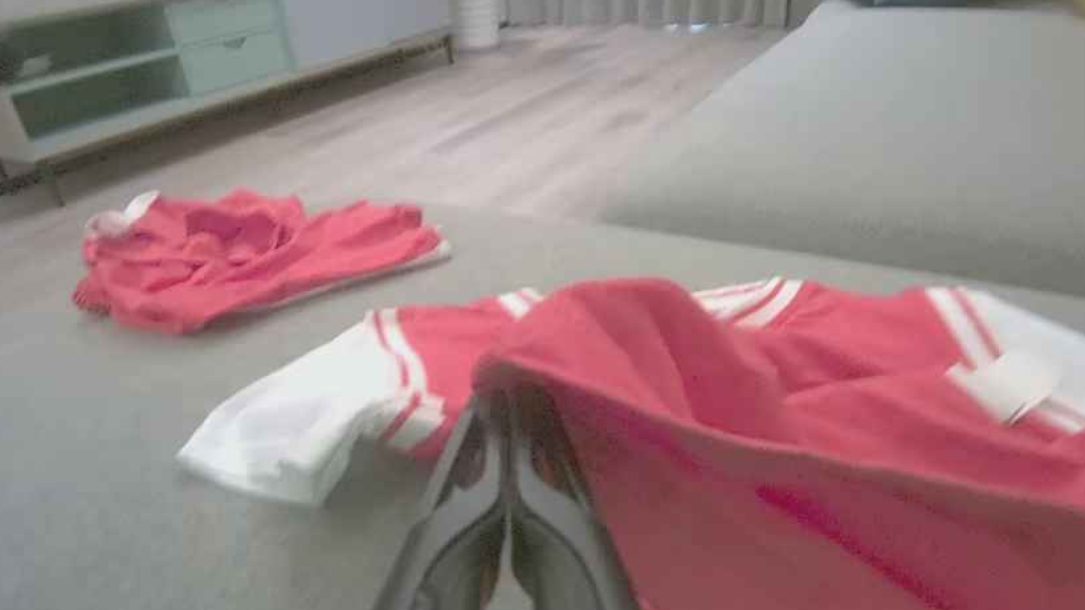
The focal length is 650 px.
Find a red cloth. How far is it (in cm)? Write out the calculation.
Position in the image: (209, 260)
Endpoints: (90, 271), (442, 242)
Span in pixels = √((442 − 90)² + (271 − 242)²) = 353 px
Actual span ≈ 23.6 cm
Depth = focal length × actual span ÷ span in pixels = 650 × 23.6 ÷ 353 = 43.5 cm
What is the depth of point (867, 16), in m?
1.213
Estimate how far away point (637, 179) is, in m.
0.671
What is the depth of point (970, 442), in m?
0.202
